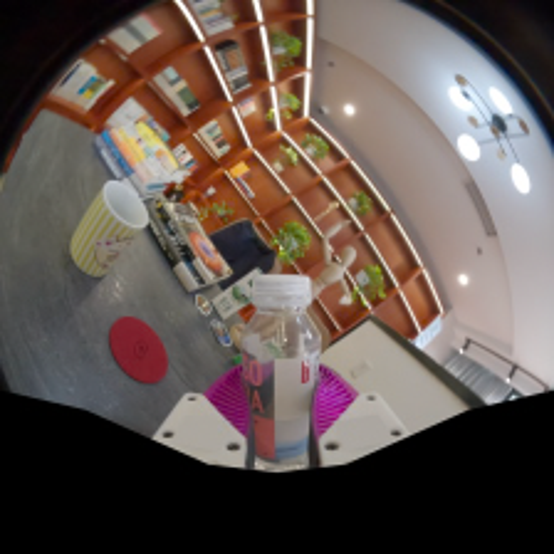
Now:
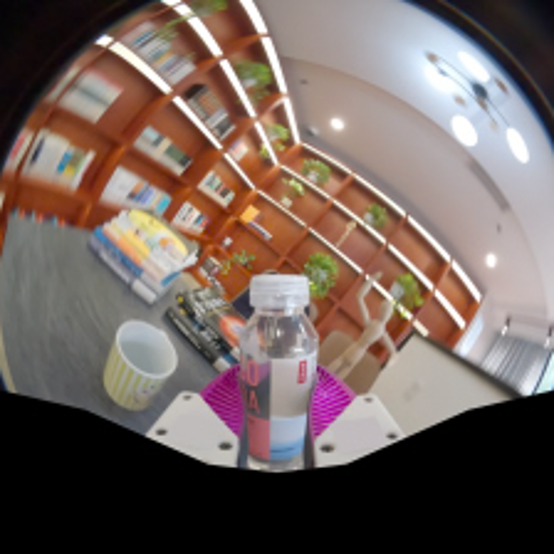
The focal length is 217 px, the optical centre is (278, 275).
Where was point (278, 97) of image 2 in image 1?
[301, 70]
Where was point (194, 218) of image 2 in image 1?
[185, 161]
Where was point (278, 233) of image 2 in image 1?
[261, 194]
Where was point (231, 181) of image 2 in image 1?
[230, 134]
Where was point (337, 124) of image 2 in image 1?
[349, 110]
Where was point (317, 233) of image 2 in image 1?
[299, 204]
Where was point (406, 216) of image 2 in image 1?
[390, 212]
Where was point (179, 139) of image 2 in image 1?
[194, 84]
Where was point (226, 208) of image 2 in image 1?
[218, 159]
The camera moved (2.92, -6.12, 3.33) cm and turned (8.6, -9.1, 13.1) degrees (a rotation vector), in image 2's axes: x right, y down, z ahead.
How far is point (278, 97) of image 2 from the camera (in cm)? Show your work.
Match in image 1: (301, 70)
Lens distortion: too large to triangulate
Depth by eye ≈ 158.6 cm
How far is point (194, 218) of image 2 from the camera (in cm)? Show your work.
Match in image 1: (185, 161)
Lens distortion: too large to triangulate
Depth by eye ≈ 206.9 cm
